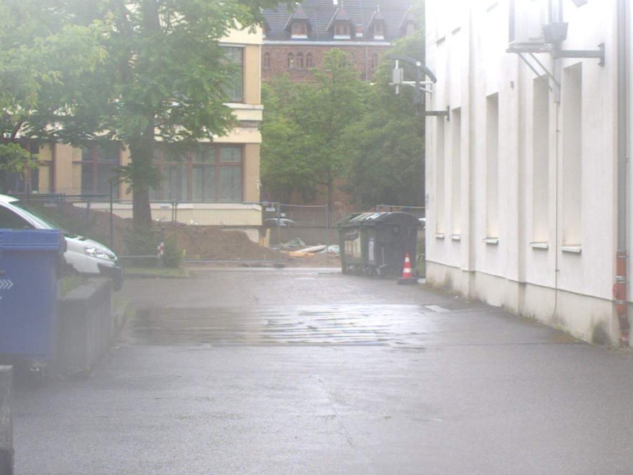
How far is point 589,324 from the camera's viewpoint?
23.2 meters

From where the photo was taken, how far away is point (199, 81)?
45639 mm

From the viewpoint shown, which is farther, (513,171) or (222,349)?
(513,171)

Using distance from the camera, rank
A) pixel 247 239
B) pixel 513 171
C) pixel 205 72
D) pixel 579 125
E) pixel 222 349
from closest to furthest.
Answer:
pixel 222 349, pixel 579 125, pixel 513 171, pixel 205 72, pixel 247 239

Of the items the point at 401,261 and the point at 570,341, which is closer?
the point at 570,341

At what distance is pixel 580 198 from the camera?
78.3 ft

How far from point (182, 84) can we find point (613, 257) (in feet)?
82.9

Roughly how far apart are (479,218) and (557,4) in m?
8.26

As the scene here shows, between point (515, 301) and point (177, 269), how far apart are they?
13692mm

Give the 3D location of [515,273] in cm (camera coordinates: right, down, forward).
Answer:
(305, 54, 2879)

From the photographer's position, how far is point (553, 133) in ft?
84.8

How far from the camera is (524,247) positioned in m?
27.5

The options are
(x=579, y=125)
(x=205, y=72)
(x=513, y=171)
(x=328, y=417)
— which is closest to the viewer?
(x=328, y=417)

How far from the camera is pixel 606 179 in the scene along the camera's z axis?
2231cm

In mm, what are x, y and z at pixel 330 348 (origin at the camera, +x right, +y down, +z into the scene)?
(161, 1293, 22046)

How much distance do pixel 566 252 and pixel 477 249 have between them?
8.05 meters

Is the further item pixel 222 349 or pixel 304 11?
pixel 304 11

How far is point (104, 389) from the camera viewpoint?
15.9 metres

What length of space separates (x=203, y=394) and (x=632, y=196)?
23.8 feet

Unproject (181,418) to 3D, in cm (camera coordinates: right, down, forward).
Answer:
(-101, 134, 1406)

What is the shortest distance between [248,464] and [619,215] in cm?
1121

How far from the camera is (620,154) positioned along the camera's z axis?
21.6 meters

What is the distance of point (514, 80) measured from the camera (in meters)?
28.8
